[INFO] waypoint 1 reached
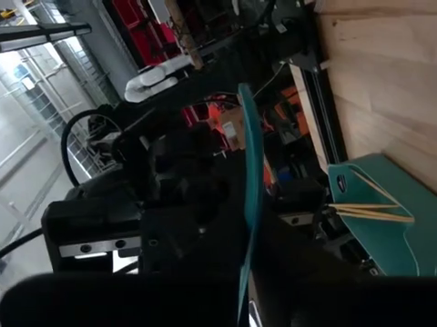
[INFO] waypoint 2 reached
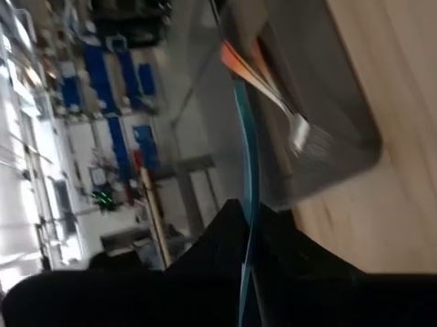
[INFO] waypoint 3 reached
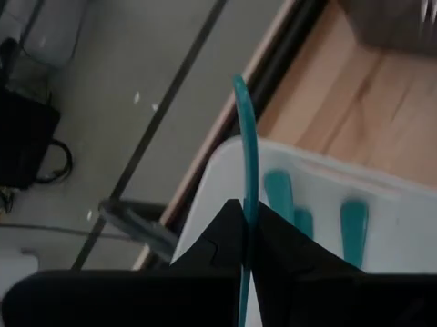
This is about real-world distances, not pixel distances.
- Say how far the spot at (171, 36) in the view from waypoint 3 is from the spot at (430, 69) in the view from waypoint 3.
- around 163 cm
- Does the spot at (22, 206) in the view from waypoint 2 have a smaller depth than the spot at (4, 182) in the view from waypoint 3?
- no
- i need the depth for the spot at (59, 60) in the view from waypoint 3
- around 219 cm
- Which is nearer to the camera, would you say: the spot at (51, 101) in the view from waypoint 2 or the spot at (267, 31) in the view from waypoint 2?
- the spot at (267, 31) in the view from waypoint 2
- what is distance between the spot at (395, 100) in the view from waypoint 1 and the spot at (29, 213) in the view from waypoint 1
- around 341 cm
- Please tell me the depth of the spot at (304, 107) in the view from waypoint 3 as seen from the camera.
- around 24 cm
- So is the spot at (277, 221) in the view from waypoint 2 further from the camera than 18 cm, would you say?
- no
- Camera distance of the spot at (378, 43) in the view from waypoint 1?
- around 35 cm
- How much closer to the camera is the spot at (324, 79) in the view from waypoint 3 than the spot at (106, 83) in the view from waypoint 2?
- 509 cm
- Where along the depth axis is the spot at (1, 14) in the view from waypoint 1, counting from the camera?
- around 310 cm
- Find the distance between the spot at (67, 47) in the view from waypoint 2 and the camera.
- around 511 cm
